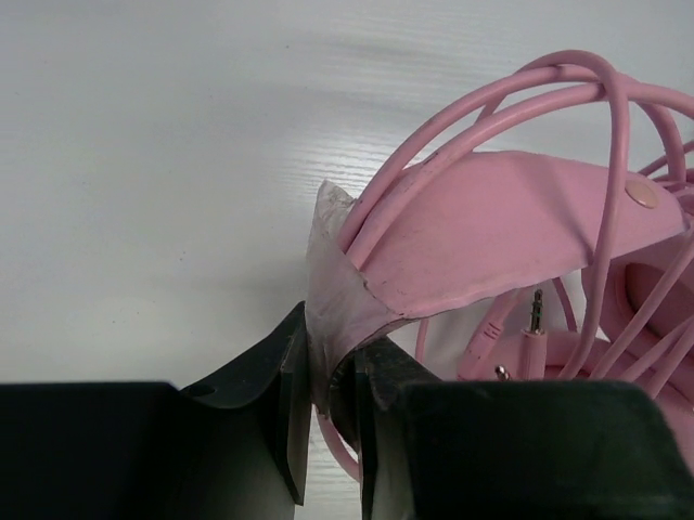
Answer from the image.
(1) How far from the camera would you say pixel (x=383, y=308) is? Use centimetres. Just the number.
Solution: 10.3
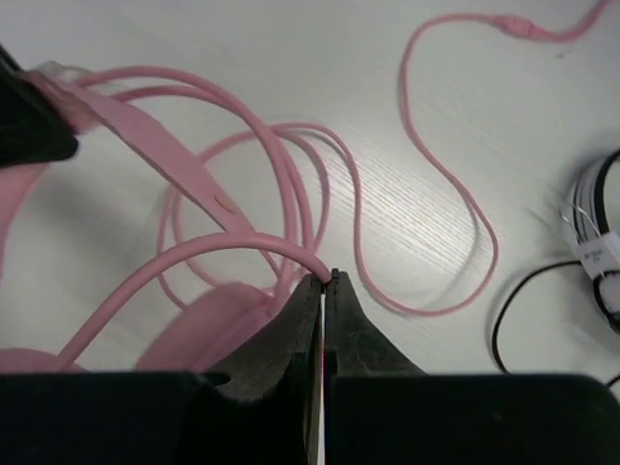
(2) How far from the camera would you say pixel (x=339, y=14) is? Use centimetres. Just the number.
Solution: 41.5
